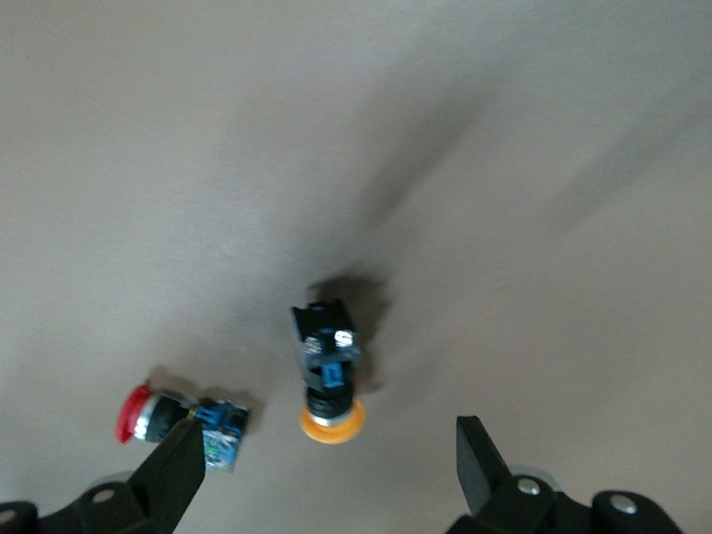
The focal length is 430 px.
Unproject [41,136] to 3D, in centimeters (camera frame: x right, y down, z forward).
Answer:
(-16.6, -6.9, 22.3)

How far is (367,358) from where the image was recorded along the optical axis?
0.27m

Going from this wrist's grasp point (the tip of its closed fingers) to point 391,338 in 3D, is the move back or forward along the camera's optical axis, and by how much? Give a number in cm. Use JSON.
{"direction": "forward", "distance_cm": 9.2}

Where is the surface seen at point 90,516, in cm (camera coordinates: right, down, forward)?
(-6.0, 5.6, 9.6)

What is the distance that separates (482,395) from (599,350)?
7.2 centimetres

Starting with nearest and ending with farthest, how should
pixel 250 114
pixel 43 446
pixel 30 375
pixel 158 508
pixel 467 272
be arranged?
1. pixel 158 508
2. pixel 250 114
3. pixel 467 272
4. pixel 30 375
5. pixel 43 446

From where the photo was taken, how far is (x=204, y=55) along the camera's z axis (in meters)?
0.20

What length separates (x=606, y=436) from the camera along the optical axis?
26.9cm

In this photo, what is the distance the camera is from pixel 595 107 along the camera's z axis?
0.616 feet

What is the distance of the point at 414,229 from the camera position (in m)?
0.22

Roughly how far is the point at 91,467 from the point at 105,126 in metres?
0.28

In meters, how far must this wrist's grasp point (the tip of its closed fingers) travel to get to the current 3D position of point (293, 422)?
0.14

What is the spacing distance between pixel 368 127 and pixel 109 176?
0.14 metres

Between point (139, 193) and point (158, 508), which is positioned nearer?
point (158, 508)

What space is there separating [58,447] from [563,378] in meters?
0.38

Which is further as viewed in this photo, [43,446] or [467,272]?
[43,446]

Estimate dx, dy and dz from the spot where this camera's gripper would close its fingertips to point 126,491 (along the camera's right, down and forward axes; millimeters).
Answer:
(-47, -4, -57)

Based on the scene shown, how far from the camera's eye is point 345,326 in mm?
225

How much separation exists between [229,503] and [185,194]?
0.850ft

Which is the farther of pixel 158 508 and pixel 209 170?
pixel 209 170

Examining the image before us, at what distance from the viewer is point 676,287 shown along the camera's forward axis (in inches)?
8.68

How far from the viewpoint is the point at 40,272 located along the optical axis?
0.864 feet

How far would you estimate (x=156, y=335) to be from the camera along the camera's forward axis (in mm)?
276

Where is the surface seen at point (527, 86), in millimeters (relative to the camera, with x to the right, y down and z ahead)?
(74, -80, 187)

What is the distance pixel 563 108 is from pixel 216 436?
270mm

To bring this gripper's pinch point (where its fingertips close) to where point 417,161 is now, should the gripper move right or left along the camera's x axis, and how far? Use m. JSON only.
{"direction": "right", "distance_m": 0.039}

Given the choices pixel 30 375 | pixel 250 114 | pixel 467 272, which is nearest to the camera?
pixel 250 114
